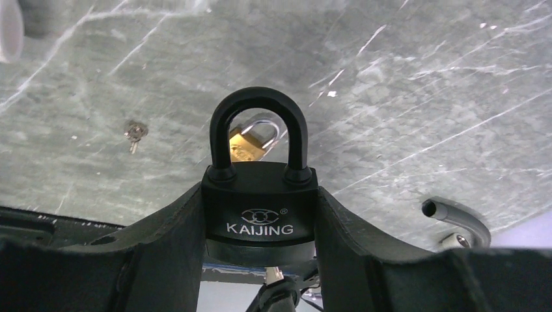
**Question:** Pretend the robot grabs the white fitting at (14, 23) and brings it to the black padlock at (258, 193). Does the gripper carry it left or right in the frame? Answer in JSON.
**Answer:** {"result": "right"}

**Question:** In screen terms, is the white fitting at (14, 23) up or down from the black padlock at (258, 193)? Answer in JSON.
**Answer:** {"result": "up"}

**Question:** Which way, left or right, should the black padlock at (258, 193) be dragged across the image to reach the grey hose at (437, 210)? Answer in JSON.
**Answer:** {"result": "right"}

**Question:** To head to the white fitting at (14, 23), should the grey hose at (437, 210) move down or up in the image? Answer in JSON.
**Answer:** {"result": "up"}

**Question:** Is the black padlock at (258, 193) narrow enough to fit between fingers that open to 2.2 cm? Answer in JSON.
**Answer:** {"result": false}

